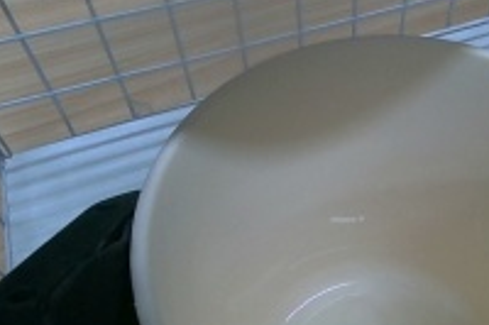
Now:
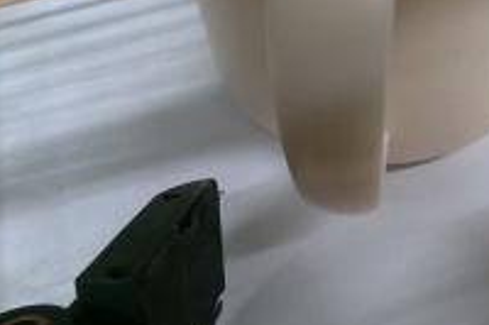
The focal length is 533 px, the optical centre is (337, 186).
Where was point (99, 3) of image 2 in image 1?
[102, 144]
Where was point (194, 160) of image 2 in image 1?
hidden
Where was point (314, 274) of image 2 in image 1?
out of view
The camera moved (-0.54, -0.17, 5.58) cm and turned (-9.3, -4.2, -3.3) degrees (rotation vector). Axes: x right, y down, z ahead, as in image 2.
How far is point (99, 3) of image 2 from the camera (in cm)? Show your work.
Match in image 1: (102, 144)
Lens distortion: small
Corrected for the turn = (102, 144) rotated by (9.3, 4.2, 3.3) degrees = (147, 45)
Shift in x = 147 - 99 = 48 px
Pixels from centre = 147 - 337 = -190 px
Depth = (focal length · move right - pixels from centre · move ahead) / shift = (533 · (-0.54) - (-190) · 5.58) / 48 = (-287.82 - (-1060.2)) / 48 = 772.38 / 48 = 16.1 cm
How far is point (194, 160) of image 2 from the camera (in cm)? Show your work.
Match in image 1: hidden, so can't triangulate
Depth by eye ≈ 13.1 cm
